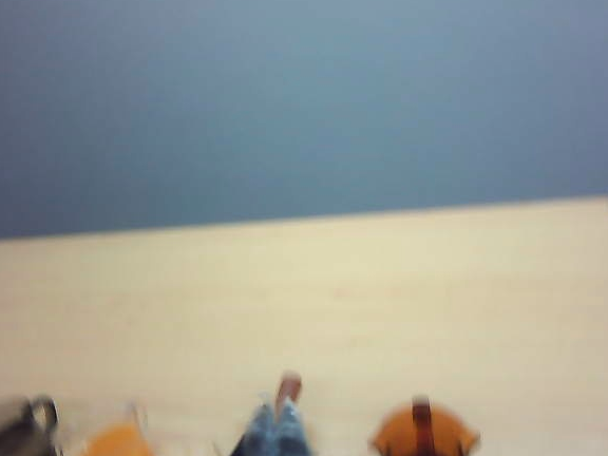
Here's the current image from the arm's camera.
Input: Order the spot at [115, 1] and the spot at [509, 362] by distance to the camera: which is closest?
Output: spot at [509, 362]
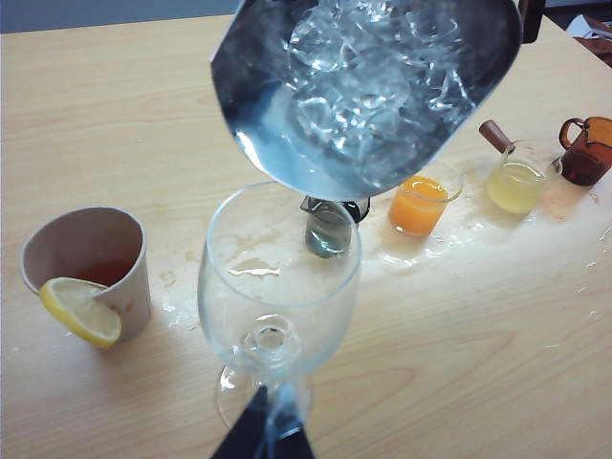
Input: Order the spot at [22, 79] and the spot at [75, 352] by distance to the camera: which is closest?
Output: spot at [75, 352]
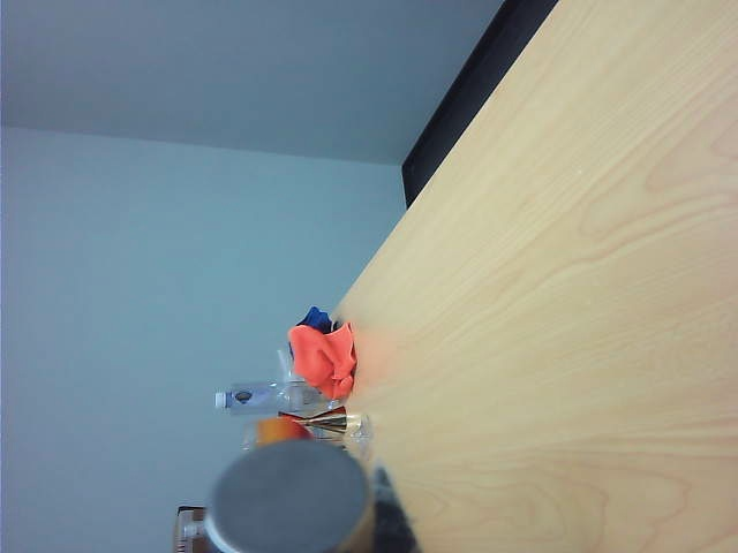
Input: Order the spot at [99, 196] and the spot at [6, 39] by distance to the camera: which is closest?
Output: spot at [6, 39]
